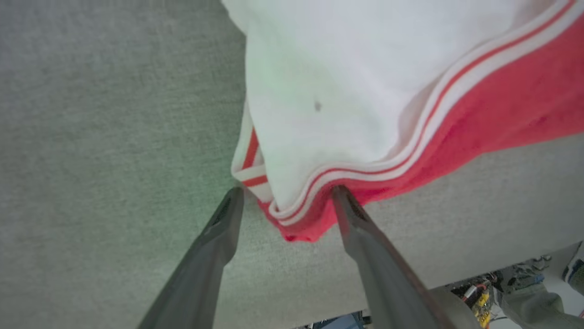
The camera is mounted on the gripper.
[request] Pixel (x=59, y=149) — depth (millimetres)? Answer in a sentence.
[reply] Pixel (x=59, y=149) has a depth from the camera of 102 mm.
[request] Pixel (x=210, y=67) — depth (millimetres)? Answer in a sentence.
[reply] Pixel (x=210, y=67) has a depth from the camera of 99 mm.
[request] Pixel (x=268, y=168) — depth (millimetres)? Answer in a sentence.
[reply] Pixel (x=268, y=168) has a depth from the camera of 101 mm.
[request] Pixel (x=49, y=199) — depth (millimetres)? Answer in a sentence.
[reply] Pixel (x=49, y=199) has a depth from the camera of 108 mm.
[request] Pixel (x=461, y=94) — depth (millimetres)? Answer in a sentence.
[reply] Pixel (x=461, y=94) has a depth from the camera of 101 mm.
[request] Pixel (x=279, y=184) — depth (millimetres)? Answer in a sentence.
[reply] Pixel (x=279, y=184) has a depth from the camera of 103 mm.
